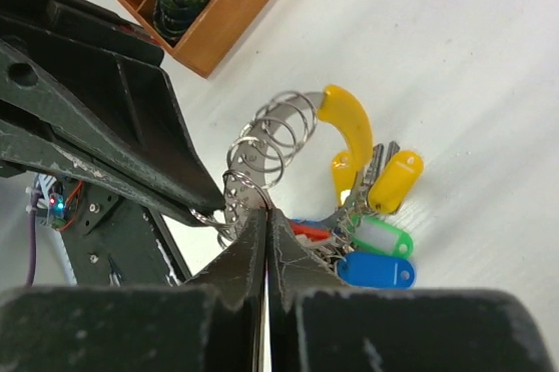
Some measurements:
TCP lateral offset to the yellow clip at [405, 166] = right: 9 cm
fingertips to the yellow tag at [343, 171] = 15 cm
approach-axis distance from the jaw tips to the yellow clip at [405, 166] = 9 cm
